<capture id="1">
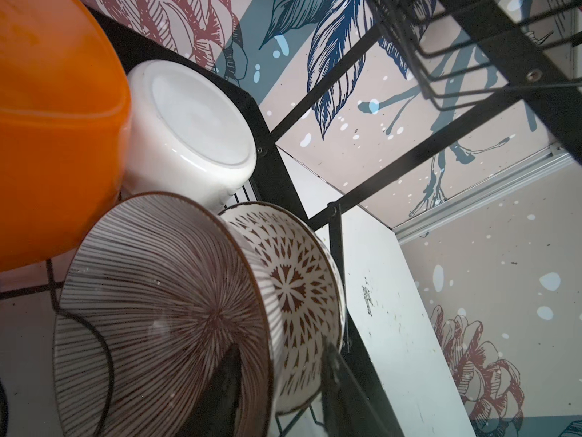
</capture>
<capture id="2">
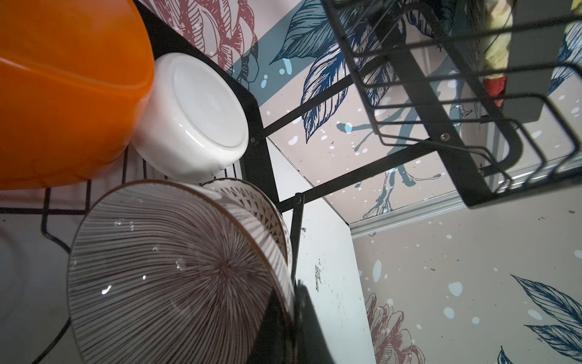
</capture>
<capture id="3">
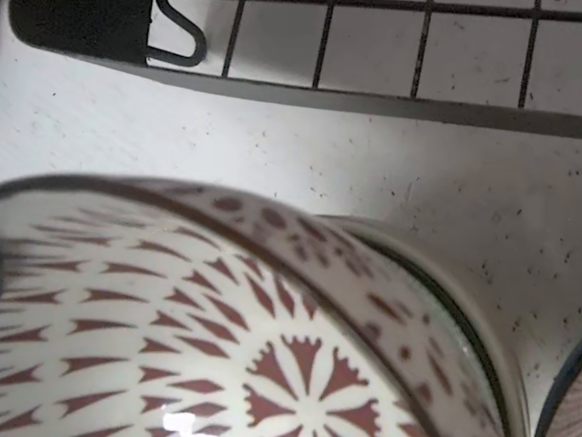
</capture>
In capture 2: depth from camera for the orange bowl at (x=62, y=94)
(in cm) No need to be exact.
8 cm or so.
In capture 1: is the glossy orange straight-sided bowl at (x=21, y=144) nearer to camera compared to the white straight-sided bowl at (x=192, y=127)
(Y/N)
Y.
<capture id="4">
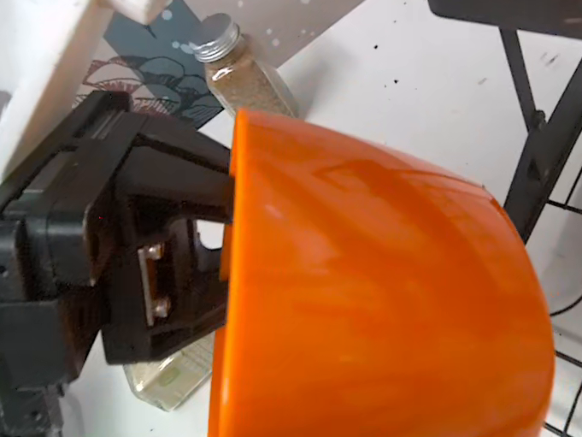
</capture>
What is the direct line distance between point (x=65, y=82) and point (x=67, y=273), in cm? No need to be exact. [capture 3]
They're about 19 cm apart.
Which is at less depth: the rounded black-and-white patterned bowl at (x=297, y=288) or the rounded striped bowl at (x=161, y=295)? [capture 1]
The nearer one is the rounded striped bowl.
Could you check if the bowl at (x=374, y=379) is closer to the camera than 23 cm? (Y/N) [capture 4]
Y.
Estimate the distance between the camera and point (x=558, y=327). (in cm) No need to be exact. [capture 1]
It's about 50 cm away.
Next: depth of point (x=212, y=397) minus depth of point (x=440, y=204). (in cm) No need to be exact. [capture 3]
Depth difference is -6 cm.
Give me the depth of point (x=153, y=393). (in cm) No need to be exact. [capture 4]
Maybe 45 cm.
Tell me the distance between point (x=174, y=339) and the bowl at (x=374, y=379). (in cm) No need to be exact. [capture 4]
Around 11 cm.
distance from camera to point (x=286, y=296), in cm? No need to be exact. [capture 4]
It's about 11 cm away.
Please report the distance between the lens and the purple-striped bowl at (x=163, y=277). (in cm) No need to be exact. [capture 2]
13 cm or so.
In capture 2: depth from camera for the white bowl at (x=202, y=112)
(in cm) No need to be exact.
It's roughly 17 cm from the lens.
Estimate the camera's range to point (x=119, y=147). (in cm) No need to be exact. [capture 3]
Close to 28 cm.
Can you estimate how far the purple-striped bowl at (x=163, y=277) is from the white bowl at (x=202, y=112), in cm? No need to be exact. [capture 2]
They're about 12 cm apart.
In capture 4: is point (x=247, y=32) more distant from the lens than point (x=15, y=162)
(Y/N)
Y.
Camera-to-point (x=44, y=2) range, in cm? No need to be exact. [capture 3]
Around 20 cm.
